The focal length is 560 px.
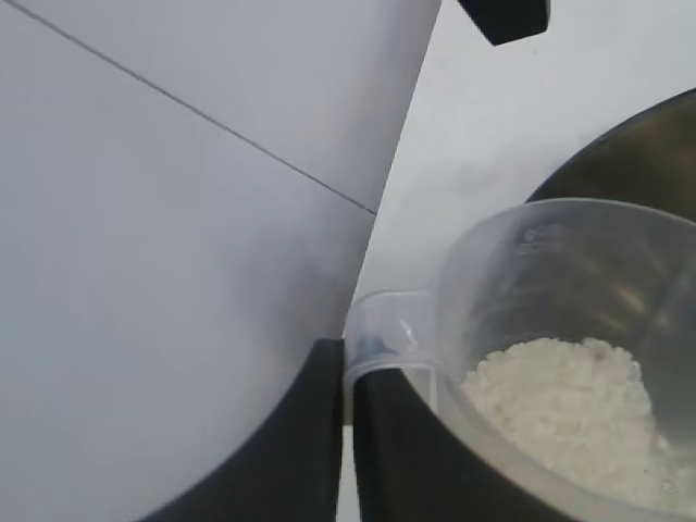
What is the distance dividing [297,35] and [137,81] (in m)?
0.17

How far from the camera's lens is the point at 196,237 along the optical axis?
18.16 inches

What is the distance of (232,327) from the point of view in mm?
477

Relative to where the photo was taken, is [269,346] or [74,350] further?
[269,346]

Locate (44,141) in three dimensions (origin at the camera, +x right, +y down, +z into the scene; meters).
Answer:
(-0.216, -0.073, 0.393)

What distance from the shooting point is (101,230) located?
1.354ft

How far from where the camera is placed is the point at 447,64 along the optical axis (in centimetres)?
50.8

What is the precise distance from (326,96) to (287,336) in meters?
0.24

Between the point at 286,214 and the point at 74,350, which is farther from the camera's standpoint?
the point at 286,214

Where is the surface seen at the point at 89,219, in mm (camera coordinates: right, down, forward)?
(-192, -20, 408)

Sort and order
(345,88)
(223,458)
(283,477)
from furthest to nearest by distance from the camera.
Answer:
(345,88), (223,458), (283,477)

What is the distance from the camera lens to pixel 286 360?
0.51 metres

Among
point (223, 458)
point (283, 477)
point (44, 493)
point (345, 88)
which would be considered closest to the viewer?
point (283, 477)

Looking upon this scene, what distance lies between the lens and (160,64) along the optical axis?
458 mm

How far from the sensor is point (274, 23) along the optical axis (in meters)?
0.53

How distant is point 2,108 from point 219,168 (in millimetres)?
159

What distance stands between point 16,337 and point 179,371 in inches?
4.60

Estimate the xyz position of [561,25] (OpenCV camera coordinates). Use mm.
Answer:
(149, -159, 408)

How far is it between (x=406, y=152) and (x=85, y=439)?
0.34m

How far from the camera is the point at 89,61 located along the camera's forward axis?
1.383ft

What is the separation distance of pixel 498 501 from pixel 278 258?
0.46 m

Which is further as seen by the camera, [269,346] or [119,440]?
[269,346]

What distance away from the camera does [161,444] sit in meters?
0.43
